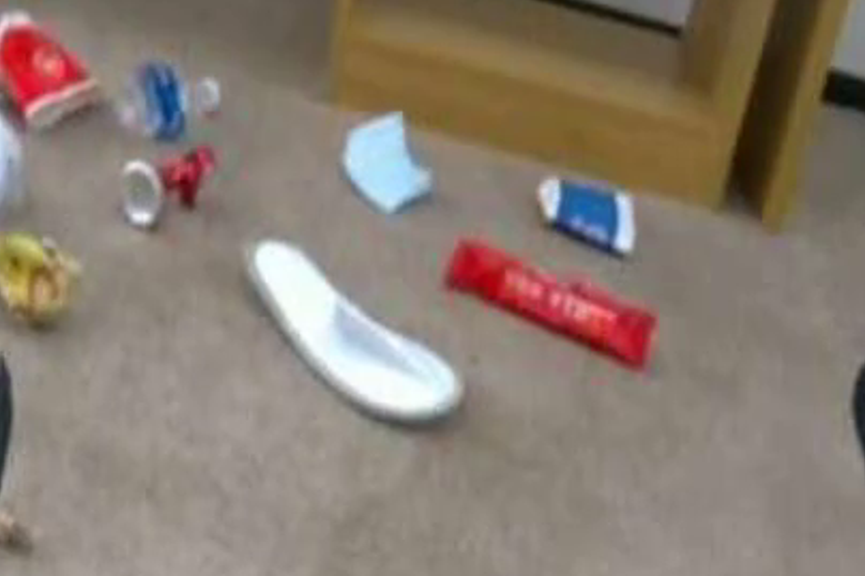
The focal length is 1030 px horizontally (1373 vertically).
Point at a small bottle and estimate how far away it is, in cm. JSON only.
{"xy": [155, 105], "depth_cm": 125.8}
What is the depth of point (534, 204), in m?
1.35
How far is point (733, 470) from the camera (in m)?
0.98
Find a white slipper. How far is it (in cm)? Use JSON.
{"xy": [384, 373], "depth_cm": 94.5}
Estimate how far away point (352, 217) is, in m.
1.22
